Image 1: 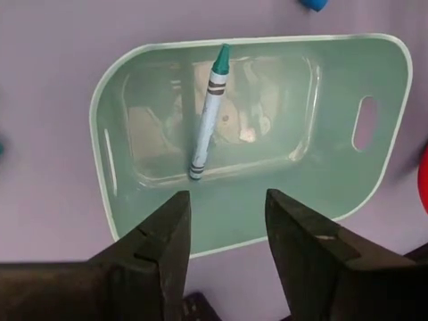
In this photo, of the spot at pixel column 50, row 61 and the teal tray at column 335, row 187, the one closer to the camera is the spot at pixel column 50, row 61.
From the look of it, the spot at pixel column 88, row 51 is 14.5 centimetres from the camera.
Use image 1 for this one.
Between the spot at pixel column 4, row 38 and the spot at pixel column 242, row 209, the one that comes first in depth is the spot at pixel column 4, row 38.
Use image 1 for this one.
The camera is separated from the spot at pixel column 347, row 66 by 17.1 centimetres.
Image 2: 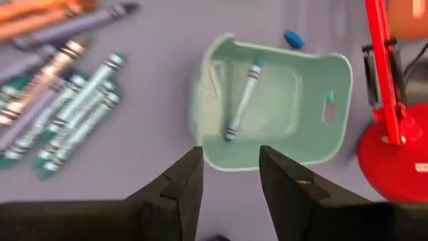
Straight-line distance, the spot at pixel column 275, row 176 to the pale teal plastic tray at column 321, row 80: 18.2 centimetres.
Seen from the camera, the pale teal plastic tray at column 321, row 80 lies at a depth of 23.1 centimetres.
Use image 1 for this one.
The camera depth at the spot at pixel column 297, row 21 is 17.9 centimetres.
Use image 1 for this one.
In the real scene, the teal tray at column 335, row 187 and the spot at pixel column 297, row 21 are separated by 10.7 centimetres, point to point.
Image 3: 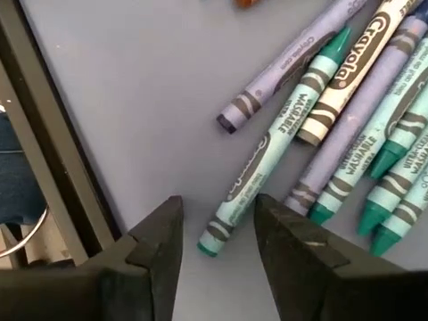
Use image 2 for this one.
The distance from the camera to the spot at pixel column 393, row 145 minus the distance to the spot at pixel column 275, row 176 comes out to 18.5 centimetres.
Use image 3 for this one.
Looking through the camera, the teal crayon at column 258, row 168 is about 10.6 centimetres away.
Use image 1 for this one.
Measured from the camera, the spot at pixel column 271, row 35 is 17.7 centimetres away.
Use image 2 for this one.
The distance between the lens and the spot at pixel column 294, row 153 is 22.7 centimetres.
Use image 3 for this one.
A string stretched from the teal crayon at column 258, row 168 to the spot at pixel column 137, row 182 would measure 4.5 centimetres.
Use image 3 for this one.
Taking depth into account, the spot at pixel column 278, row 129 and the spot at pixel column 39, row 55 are 9.0 centimetres apart.
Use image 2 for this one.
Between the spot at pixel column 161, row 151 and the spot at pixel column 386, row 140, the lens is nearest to the spot at pixel column 161, row 151.
